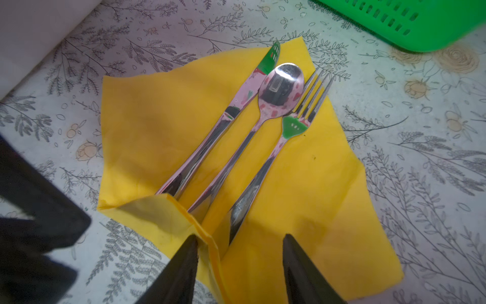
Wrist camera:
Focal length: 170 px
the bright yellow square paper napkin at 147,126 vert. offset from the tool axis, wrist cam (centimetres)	up: 3.6
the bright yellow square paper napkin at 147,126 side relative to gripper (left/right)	left
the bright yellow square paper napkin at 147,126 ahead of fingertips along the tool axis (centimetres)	8.2
